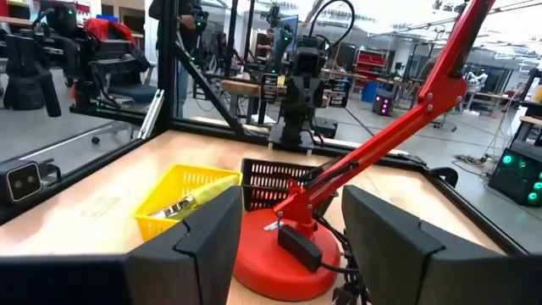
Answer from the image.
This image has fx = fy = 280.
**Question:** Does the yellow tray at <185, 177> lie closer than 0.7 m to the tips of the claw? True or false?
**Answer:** True.

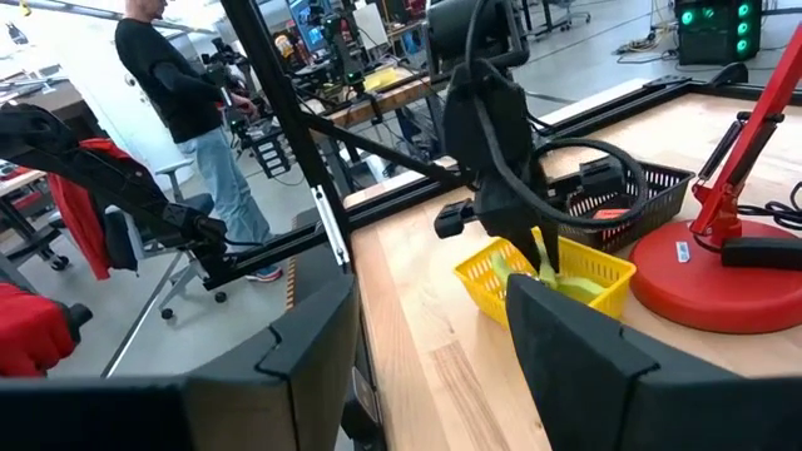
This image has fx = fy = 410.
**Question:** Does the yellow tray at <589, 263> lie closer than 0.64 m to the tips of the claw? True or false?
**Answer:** True.

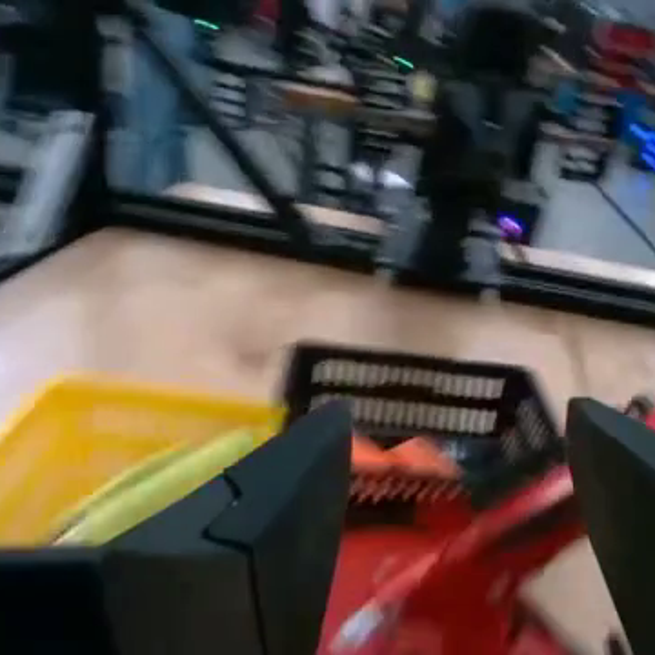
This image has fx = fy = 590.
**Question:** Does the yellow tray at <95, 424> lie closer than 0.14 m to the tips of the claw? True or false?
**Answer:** False.

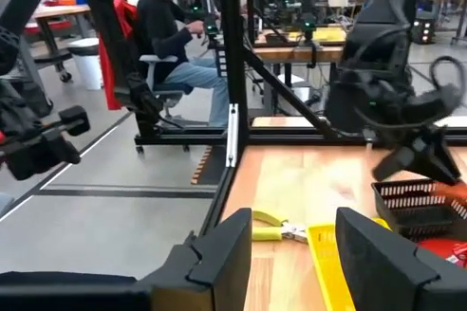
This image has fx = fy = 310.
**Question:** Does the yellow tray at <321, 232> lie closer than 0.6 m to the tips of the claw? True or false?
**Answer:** True.

